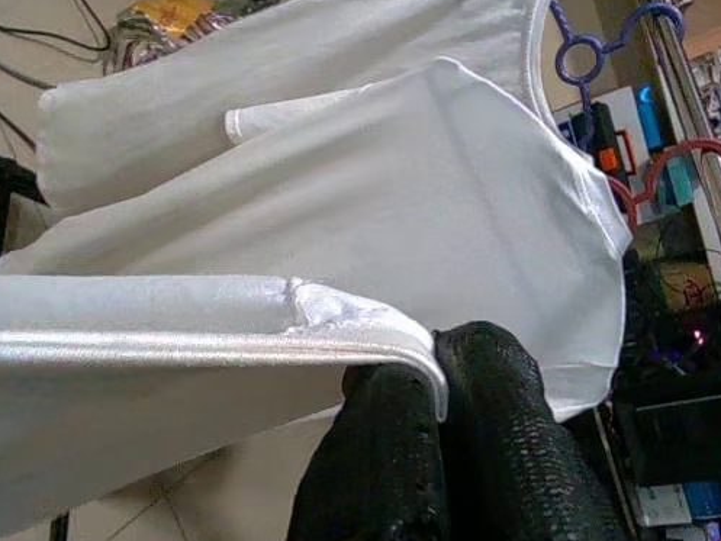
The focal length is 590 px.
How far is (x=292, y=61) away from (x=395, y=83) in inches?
4.64

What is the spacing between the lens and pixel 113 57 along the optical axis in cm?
115.8

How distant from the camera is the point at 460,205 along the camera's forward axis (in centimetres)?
51.3

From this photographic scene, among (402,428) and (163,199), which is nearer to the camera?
(402,428)

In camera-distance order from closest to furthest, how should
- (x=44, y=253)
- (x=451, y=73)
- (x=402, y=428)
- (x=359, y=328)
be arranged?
(x=402, y=428), (x=359, y=328), (x=451, y=73), (x=44, y=253)

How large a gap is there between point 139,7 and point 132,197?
71.1cm

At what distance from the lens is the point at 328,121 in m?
0.528

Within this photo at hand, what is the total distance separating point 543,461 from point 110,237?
637 millimetres

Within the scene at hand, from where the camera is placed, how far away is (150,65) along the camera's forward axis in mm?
631

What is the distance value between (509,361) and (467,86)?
0.444m

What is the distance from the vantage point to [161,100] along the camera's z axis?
612 millimetres

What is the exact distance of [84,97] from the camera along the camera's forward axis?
652 mm

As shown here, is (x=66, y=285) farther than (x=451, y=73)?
No

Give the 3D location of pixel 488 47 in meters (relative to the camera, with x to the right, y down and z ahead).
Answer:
(0.120, -0.209, 0.545)

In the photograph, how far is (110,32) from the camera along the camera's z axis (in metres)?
1.187

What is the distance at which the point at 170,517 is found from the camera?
3.341 ft

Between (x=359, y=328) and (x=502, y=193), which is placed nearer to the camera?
(x=359, y=328)

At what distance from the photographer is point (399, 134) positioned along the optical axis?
0.511m

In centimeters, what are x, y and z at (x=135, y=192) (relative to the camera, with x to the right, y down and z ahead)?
(-24.9, -8.7, 65.5)

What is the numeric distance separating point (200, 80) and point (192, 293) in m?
0.552

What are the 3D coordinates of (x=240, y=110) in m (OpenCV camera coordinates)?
(-0.115, -0.153, 0.567)

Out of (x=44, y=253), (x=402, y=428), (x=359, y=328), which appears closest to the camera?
(x=402, y=428)

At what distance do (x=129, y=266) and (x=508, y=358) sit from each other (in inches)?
24.93
